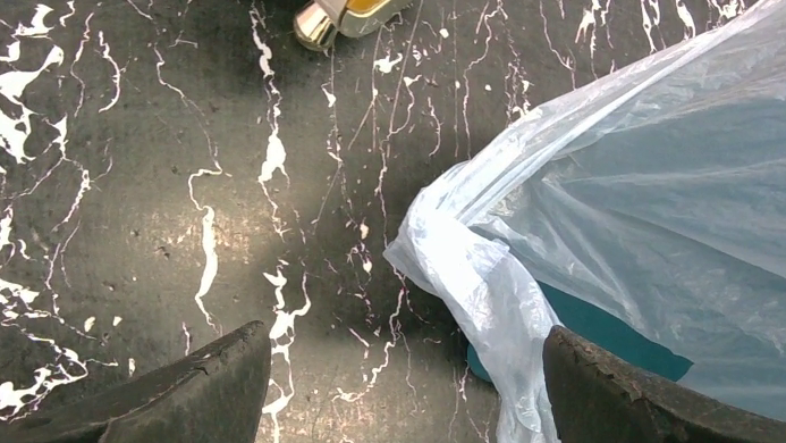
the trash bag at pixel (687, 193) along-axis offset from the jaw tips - 2.7 cm
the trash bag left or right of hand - right
